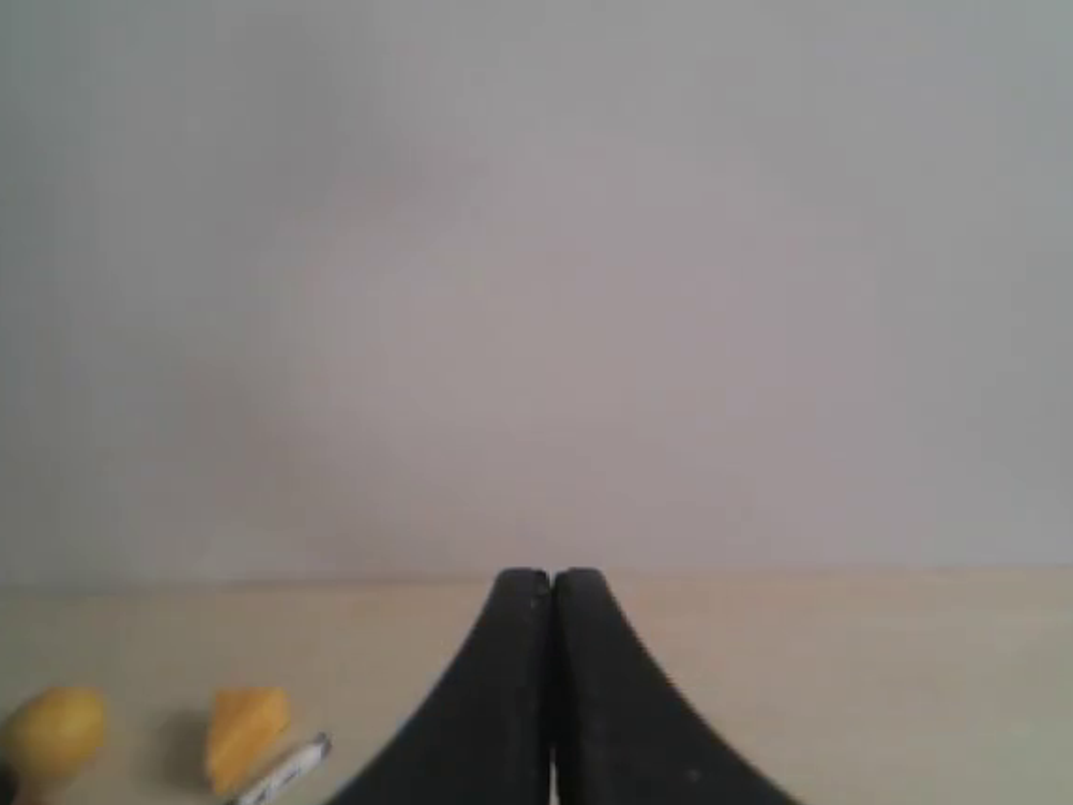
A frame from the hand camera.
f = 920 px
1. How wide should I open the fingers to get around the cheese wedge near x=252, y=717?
About 1.8 in.
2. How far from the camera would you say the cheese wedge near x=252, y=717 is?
It's roughly 24.3 in from the lens.
